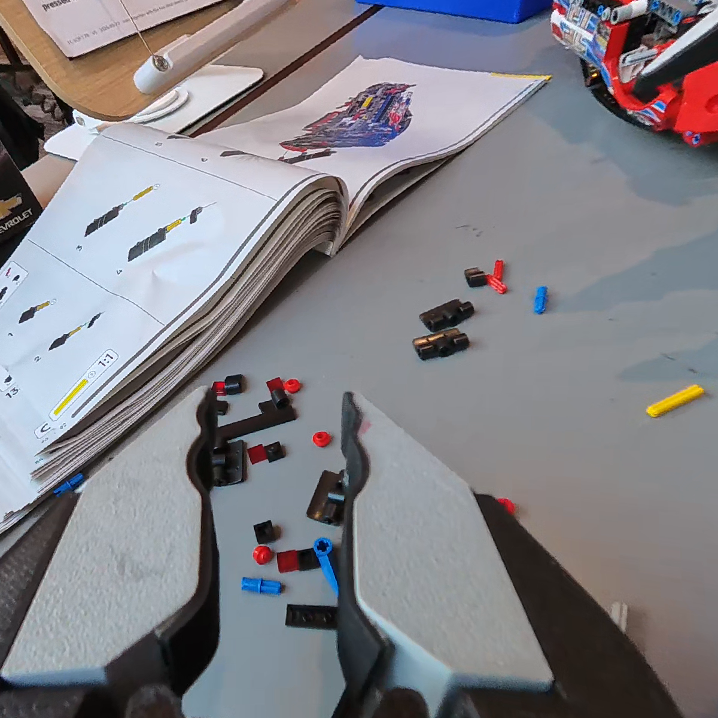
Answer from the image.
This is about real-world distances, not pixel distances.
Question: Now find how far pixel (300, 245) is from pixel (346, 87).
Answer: 28.7 centimetres

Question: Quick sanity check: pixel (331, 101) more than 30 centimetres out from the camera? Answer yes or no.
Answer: yes

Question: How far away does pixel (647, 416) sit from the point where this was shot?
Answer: 22.2 centimetres

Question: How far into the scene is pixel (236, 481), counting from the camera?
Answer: 20.7 centimetres

